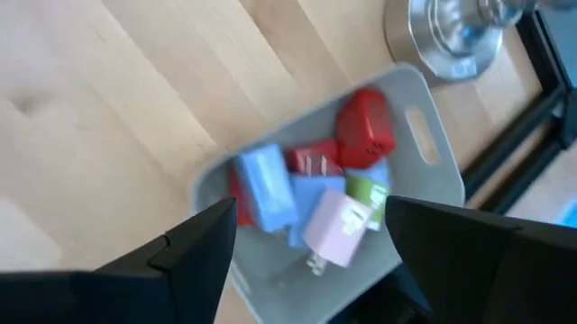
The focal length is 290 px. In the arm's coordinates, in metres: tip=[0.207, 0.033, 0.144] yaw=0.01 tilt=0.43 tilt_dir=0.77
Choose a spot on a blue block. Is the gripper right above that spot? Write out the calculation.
Blue block: at (259, 163)
Spot straight below the gripper: (258, 177)
Offset right in the image ≈ 0.001 m
Offset up in the image ≈ 0.010 m
Image right, in the arm's axes = (cos(yaw), sin(yaw)) = (cos(0.01), sin(0.01)) = (1.000, 0.010)
Image up, in the arm's axes = (-sin(yaw), cos(yaw)) = (-0.010, 1.000)
Move = offset right × image right + offset up × image up = 0.001 × (1.000, 0.010) + 0.010 × (-0.010, 1.000) = (0.001, 0.010) m
New position = tip + move = (0.207, 0.033) + (0.001, 0.010) = (0.208, 0.043) m
Distance to move = √(0.001² + 0.010²) = 0.010 m
Lined up (within 0.02 m)? 0.010 < 0.02, so yes
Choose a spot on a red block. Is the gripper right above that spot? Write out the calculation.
Red block: at (365, 138)
Spot straight below the gripper: (258, 177)
Offset right in the image ≈ 0.089 m
Offset up in the image ≈ 0.027 m
Image right, in the arm's axes = (cos(yaw), sin(yaw)) = (cos(0.01), sin(0.01)) = (1.000, 0.010)
Image up, in the arm's axes = (-sin(yaw), cos(yaw)) = (-0.010, 1.000)
Move = offset right × image right + offset up × image up = 0.089 × (1.000, 0.010) + 0.027 × (-0.010, 1.000) = (0.089, 0.028) m
New position = tip + move = (0.207, 0.033) + (0.089, 0.028) = (0.296, 0.061) m
Distance to move = √(0.089² + 0.028²) = 0.093 m
Lined up (within 0.02 m)? 0.093 ≥ 0.02, so no
